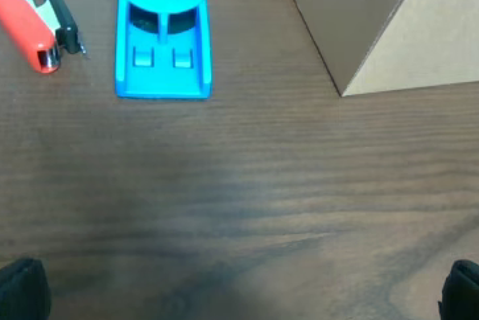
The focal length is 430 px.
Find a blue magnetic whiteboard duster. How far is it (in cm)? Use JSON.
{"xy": [164, 60], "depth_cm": 25.0}
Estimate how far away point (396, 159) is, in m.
0.26
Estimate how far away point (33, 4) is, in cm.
24.2
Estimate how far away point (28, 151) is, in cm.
21.2
